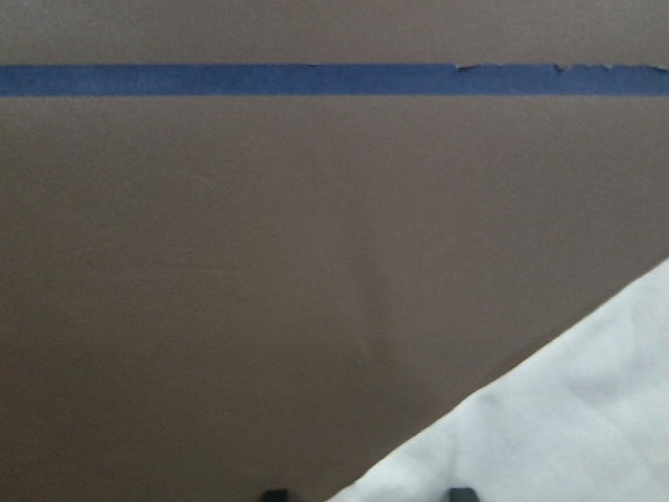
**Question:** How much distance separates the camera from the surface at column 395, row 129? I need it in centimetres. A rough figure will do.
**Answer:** 15 centimetres

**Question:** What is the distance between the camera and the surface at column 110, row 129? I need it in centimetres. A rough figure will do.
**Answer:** 15 centimetres

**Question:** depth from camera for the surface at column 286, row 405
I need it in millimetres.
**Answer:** 148 millimetres

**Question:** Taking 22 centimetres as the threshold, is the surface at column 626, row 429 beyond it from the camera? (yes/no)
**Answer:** No

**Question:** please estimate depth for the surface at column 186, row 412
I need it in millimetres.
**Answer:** 148 millimetres

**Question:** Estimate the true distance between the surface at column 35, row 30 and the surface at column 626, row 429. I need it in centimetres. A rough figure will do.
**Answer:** 22 centimetres

